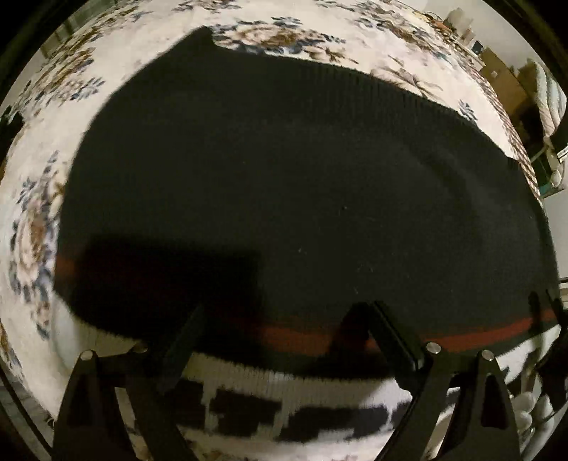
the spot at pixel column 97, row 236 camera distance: 11.6cm
